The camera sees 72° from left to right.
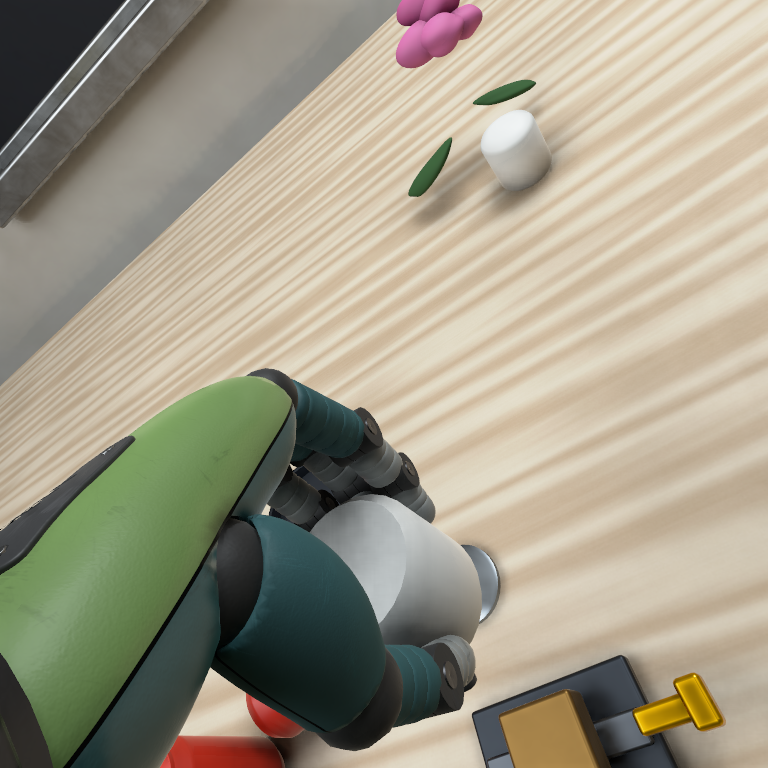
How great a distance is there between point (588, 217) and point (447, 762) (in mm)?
513

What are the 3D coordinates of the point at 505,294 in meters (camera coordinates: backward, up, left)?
(-0.573, 0.097, -0.132)

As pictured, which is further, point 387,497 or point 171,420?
point 387,497

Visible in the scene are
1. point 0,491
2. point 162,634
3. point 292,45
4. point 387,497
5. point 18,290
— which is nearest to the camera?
point 162,634

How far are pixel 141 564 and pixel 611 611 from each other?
0.379 meters

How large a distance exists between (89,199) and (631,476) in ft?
5.123

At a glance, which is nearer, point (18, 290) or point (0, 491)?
point (0, 491)

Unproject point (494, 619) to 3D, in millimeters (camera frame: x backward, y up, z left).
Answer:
(-418, -187, -88)

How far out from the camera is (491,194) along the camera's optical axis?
0.667 metres

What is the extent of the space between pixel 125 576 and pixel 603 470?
1.342 ft

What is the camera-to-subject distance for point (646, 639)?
13.88 inches

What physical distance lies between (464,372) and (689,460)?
0.229 m

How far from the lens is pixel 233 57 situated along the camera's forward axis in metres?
1.283

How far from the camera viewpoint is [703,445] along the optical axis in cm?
38.7

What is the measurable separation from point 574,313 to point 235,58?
1196 millimetres

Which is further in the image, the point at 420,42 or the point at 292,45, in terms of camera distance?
the point at 292,45

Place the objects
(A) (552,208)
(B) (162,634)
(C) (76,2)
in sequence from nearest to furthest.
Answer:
(B) (162,634)
(A) (552,208)
(C) (76,2)

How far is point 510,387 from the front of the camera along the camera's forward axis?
1.681ft

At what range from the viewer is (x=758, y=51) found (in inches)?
20.69

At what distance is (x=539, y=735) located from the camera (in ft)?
1.065

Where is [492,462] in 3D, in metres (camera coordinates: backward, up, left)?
(-0.485, -0.072, -0.100)

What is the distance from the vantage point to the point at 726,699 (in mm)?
315

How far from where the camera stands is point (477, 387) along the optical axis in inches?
21.11
